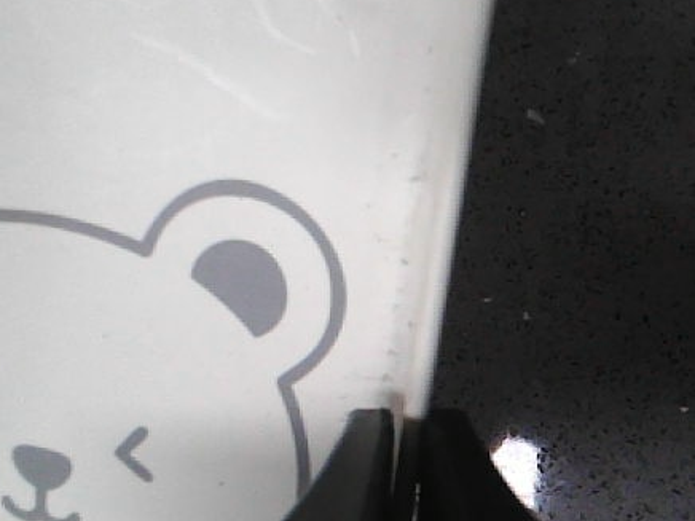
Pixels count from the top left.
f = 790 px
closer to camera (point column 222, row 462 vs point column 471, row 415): point column 222, row 462
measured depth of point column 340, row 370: 14.4 cm
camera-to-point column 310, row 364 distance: 14.5 cm
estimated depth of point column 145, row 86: 14.0 cm
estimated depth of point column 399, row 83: 13.4 cm
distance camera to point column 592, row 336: 24.9 cm
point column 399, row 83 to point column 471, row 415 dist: 15.3 cm
